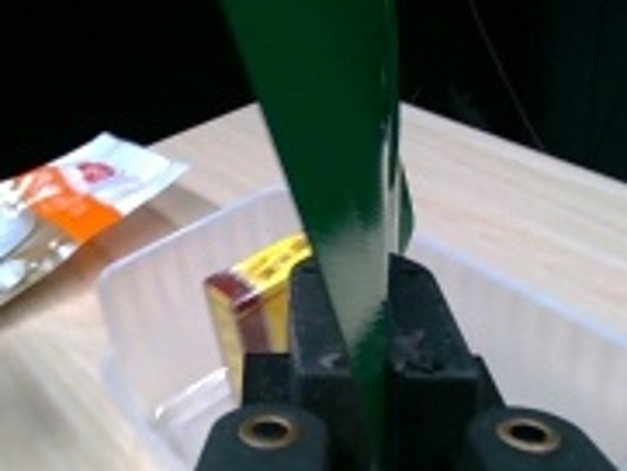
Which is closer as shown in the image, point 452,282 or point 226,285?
point 226,285

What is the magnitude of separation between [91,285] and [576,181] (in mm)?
354

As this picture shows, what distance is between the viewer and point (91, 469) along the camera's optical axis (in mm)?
376

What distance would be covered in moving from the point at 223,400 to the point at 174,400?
0.088 feet

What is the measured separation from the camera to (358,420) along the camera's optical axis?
0.242 ft

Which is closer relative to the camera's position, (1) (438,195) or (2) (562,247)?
(2) (562,247)

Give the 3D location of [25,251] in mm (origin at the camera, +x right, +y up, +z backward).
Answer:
(-198, -11, -509)

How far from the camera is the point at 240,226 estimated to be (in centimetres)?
40.3

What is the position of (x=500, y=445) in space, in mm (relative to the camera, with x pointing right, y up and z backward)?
(17, -19, -68)

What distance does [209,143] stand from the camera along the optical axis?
0.69 m

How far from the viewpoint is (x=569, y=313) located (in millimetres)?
301

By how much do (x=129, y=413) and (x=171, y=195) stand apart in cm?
29.8

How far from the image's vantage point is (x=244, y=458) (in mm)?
65

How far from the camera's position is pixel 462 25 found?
1.57 m

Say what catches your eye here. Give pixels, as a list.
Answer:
- green pouch [320, 81]

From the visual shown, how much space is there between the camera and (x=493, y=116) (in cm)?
164.9

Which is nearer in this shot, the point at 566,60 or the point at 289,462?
the point at 289,462

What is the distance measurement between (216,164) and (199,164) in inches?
0.64
